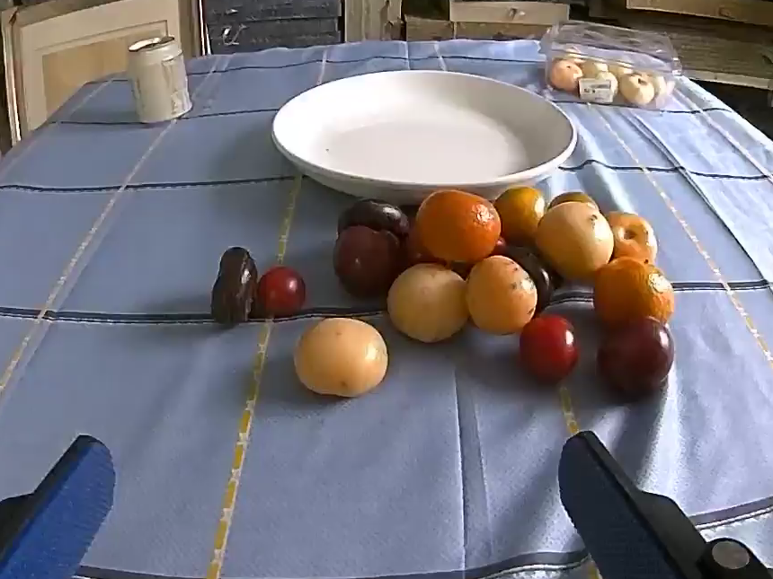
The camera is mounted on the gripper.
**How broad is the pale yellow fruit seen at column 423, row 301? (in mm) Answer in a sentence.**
To fit around the pale yellow fruit seen at column 423, row 301, the fingers should spread 41 millimetres.

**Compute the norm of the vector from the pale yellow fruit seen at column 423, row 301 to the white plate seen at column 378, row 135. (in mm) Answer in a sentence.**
The white plate seen at column 378, row 135 lies at a distance from the pale yellow fruit seen at column 423, row 301 of about 250 millimetres.

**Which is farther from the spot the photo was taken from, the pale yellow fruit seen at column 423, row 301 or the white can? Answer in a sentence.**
Between the pale yellow fruit seen at column 423, row 301 and the white can, the greater distance from the camera belongs to the white can.

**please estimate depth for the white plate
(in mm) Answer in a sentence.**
Relative to the camera, the white plate sits at a depth of 487 millimetres.

